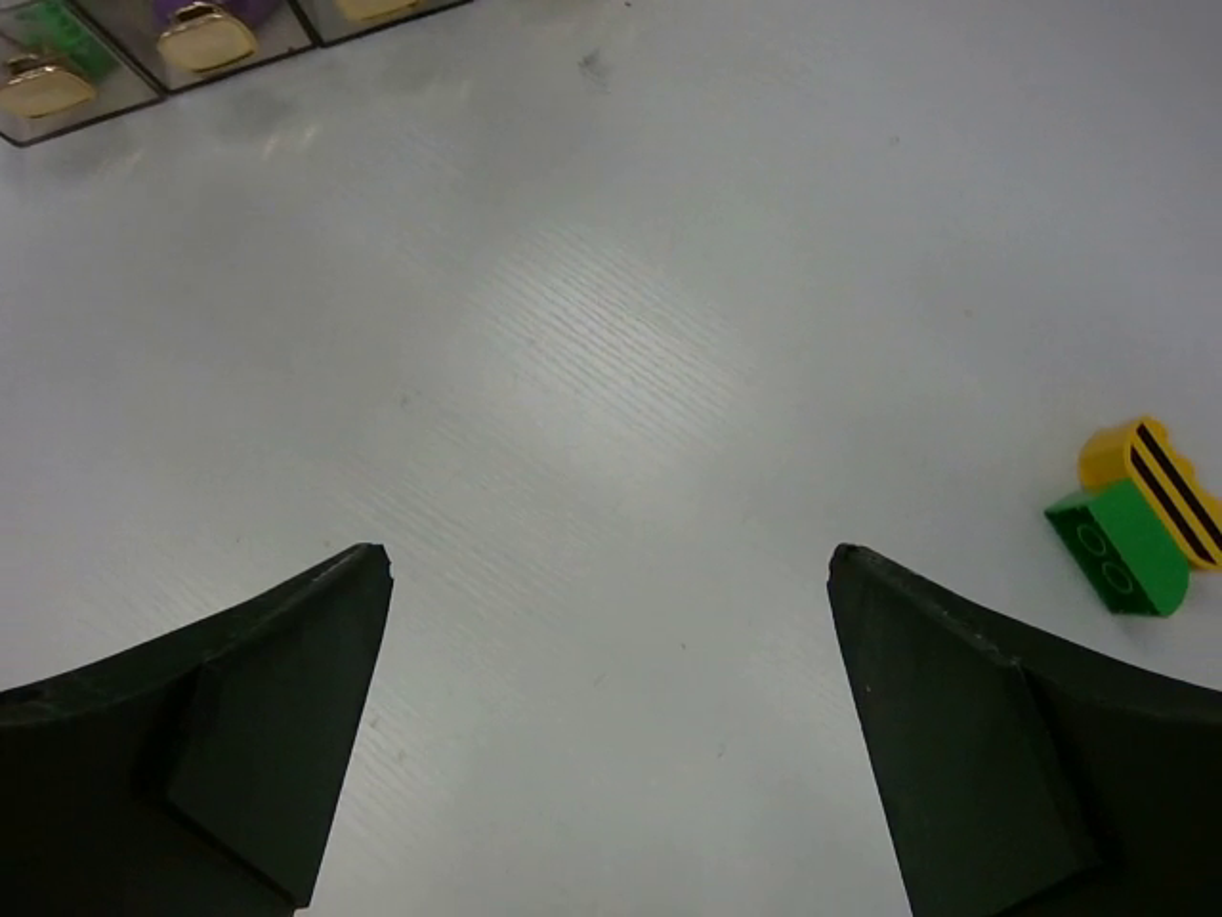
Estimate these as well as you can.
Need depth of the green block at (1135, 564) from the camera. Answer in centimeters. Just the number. 26.3
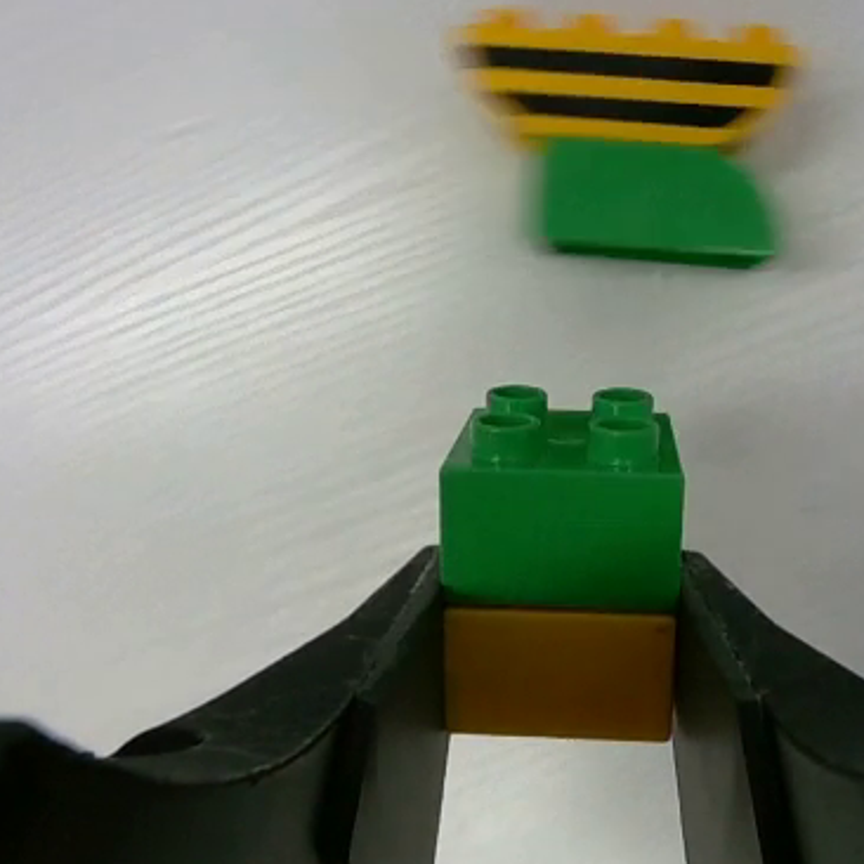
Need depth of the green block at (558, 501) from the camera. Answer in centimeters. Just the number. 12.1
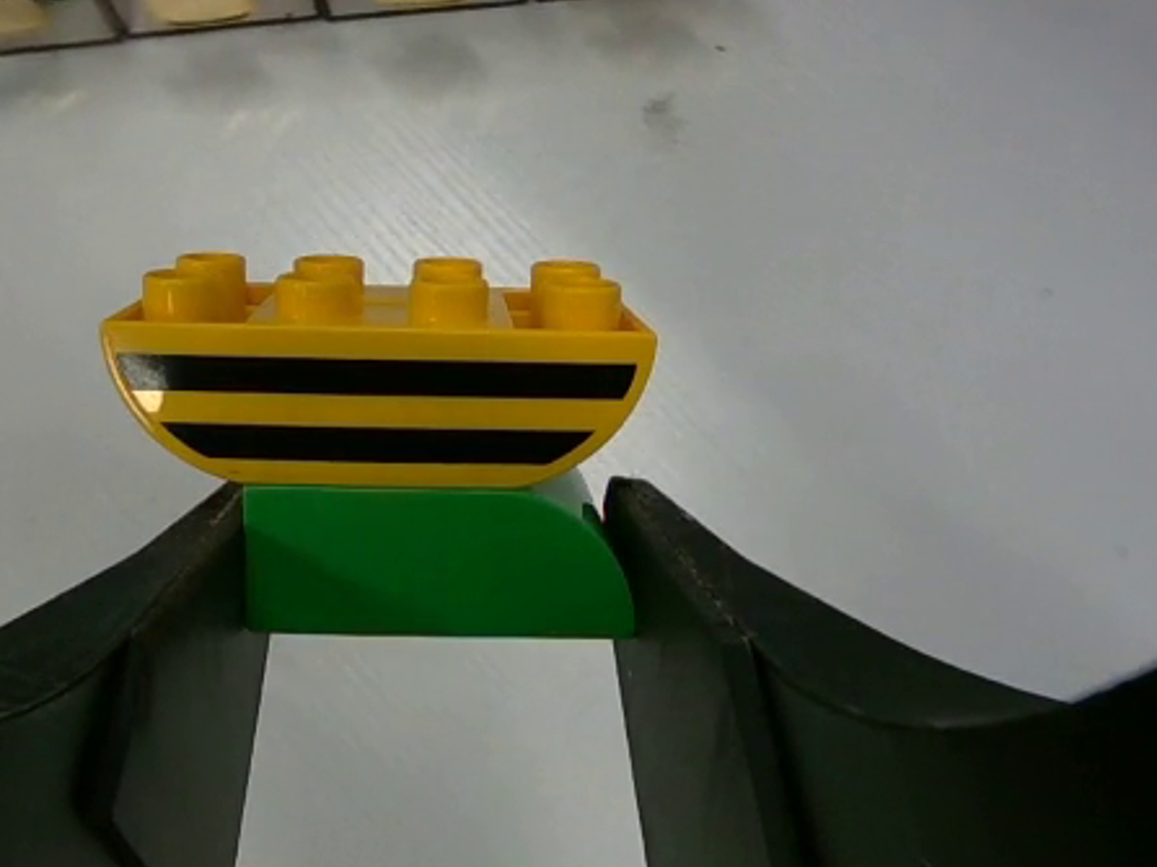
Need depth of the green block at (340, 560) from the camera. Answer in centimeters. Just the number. 12.4
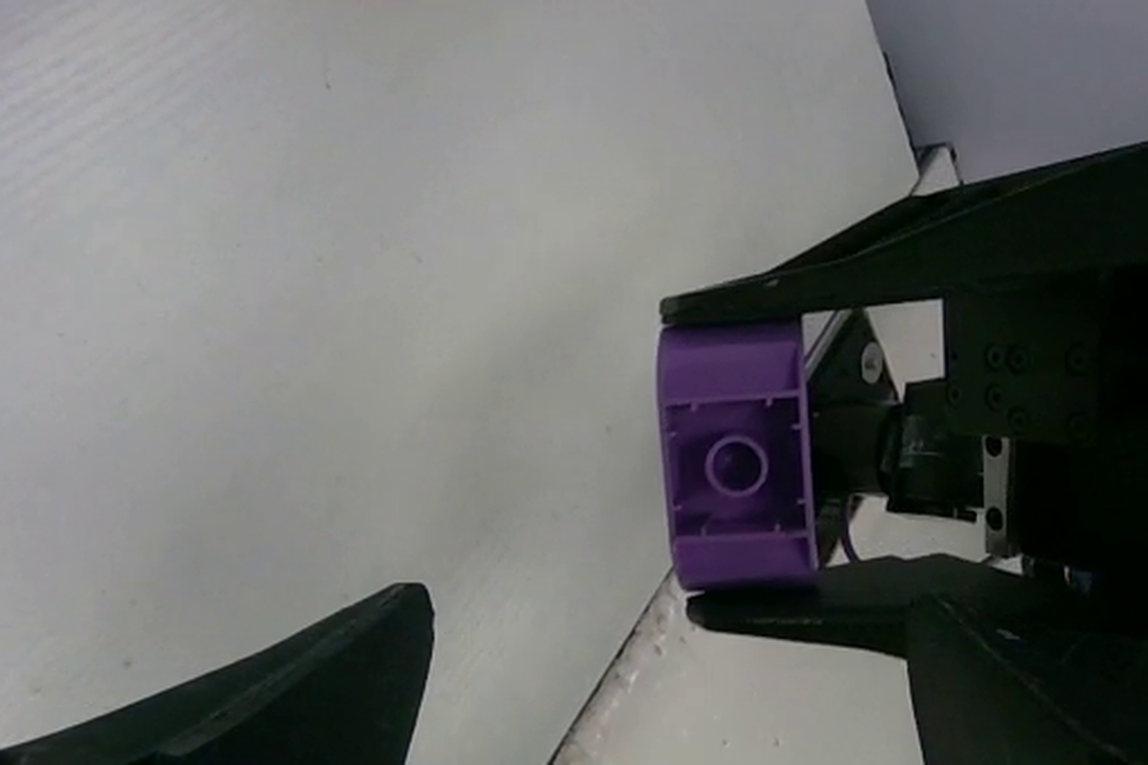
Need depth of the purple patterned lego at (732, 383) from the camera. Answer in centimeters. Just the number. 18.3
